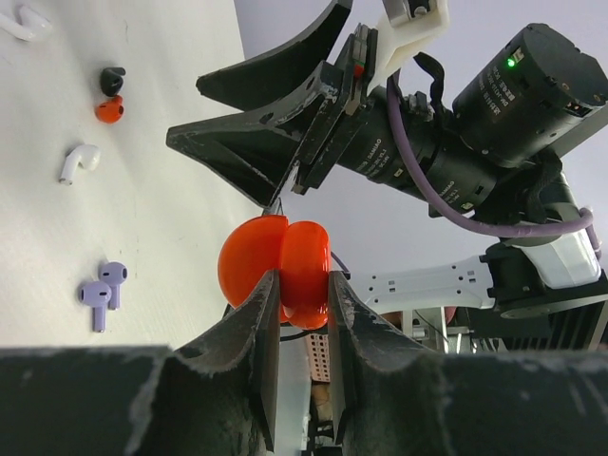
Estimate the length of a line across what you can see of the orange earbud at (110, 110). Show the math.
Physical span ≈ 1.7 cm
Opposite edges: (98, 117), (122, 105)
Span in the image = √((122 − 98)² + (117 − 105)²) = 27 px
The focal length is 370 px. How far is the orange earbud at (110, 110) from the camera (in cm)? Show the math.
Depth = focal length × physical span / span in the image = 370 × 1.7 / 27 = 23.3 cm
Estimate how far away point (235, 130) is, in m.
0.213
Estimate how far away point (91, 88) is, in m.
0.239
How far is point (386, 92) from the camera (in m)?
0.224
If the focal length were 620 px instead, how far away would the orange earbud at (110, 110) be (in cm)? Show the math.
Depth = focal length × physical span / span in the image = 620 × 1.7 / 27 = 39.0 cm
